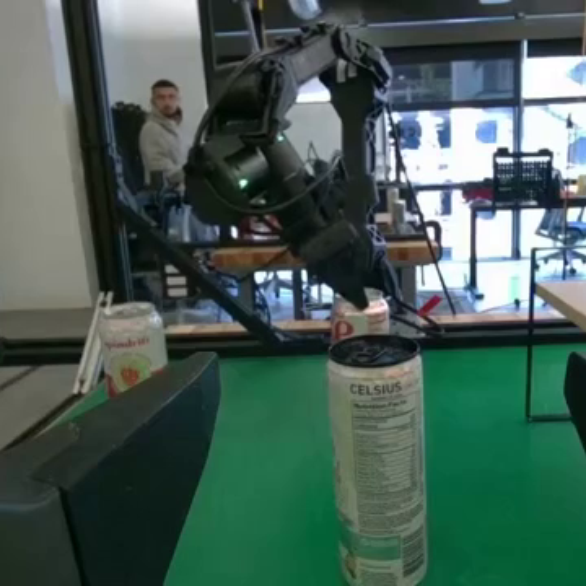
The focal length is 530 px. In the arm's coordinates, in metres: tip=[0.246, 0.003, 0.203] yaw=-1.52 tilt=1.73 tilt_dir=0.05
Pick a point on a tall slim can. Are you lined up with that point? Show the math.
Tall slim can: at (376, 458)
Spot straight below the gripper: below the image
Gap right in the image ≈ -0.003 m
Gap up in the image ≈ 0.151 m
Image right, in the arm's axes = (cos(yaw), sin(yaw)) = (cos(-1.52), sin(-1.52)) = (0.051, -0.999)
Image up, in the arm's axes = (-sin(yaw), cos(yaw)) = (0.999, 0.051)
Move = gap right × image right + gap up × image up = -0.003 × (0.051, -0.999) + 0.151 × (0.999, 0.051) = (0.151, 0.011) m
Target = tip + move = (0.246, 0.003) + (0.151, 0.011) = (0.397, 0.014) m
Distance to move = √(0.151² + 0.011²) = 0.151 m
Lined up (within 0.02 m)? 0.151 ≥ 0.02, so no
